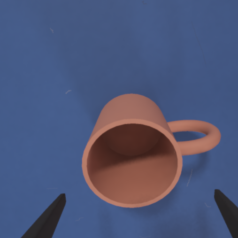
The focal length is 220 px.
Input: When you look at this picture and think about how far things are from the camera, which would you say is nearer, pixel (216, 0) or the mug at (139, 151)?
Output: pixel (216, 0)
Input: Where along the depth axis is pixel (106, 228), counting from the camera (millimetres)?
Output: 254 millimetres
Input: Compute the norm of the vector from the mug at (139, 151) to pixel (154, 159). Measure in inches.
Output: 1.1 inches
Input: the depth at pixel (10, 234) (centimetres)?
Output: 26.0 centimetres
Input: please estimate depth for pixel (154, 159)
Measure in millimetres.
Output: 193 millimetres
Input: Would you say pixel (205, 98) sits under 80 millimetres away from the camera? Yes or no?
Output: no
